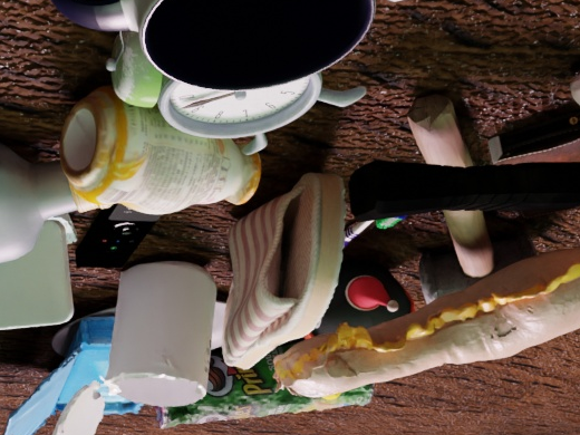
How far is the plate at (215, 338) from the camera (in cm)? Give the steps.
Edges: (54, 335), (223, 328)
Physical span across the view ≈ 15.3 cm
Span in the image = √((223 - 54)² + (335 - 328)²) = 169 px
Focal length ≈ 1020 px
Depth = focal length × physical span / span in the image = 1020 × 15.3 / 169 = 92.3 cm
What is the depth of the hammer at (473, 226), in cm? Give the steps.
Edges: (416, 98), (500, 269)
Physical span across the view ≈ 13.7 cm
Span in the image = √((500 - 416)² + (269 - 98)²) = 191 px
Depth = focal length × physical span / span in the image = 1020 × 13.7 / 191 = 73.2 cm
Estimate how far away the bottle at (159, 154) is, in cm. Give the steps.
Edges: (60, 148), (260, 161)
Physical span across the view ≈ 10.9 cm
Span in the image = √((260 - 60)² + (161 - 148)²) = 200 px
Depth = focal length × physical span / span in the image = 1020 × 10.9 / 200 = 55.6 cm
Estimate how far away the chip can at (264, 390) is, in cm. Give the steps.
Edges: (157, 411), (373, 388)
Physical span across the view ≈ 22.1 cm
Span in the image = √((373 - 157)² + (411 - 388)²) = 217 px
Depth = focal length × physical span / span in the image = 1020 × 22.1 / 217 = 103.9 cm
